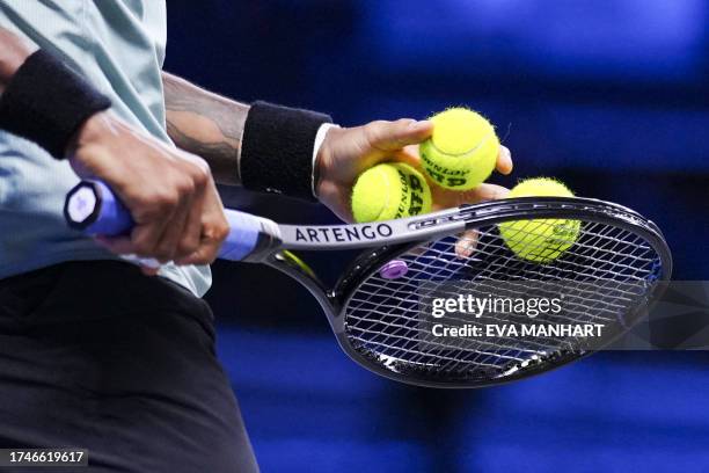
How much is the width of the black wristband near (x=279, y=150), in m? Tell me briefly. I'd put it at 0.07 metres.
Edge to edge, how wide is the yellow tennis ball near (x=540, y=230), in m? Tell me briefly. I'd put it at 0.07 metres.
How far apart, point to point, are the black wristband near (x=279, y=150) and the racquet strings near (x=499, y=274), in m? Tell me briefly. Around 0.22 metres.
